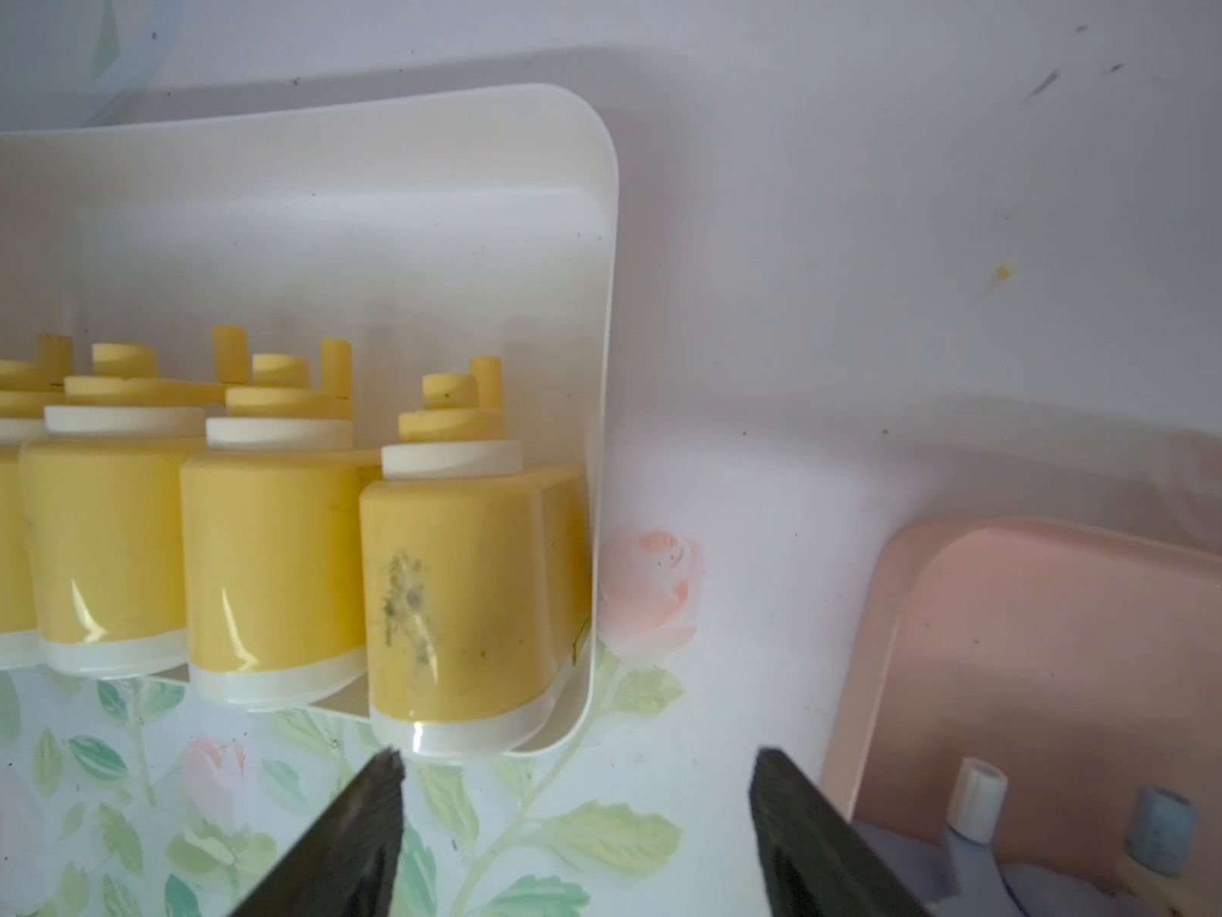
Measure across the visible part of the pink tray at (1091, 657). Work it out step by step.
True size: about 10.3 cm
Opposite edges: (1063, 871), (1139, 539)
Size in the image = sqrt((1139 - 1063)^2 + (871 - 539)^2) = 341 px
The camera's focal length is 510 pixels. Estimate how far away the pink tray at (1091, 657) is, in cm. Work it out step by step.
Distance from the camera = focal length * true size / size in the image = 510 * 10.3 / 341 = 15.4 cm
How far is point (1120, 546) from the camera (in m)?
0.156
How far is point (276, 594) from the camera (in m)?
0.129
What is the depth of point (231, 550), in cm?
12.8
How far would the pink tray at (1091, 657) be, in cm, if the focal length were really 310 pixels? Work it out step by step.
Distance from the camera = focal length * true size / size in the image = 310 * 10.3 / 341 = 9.4 cm
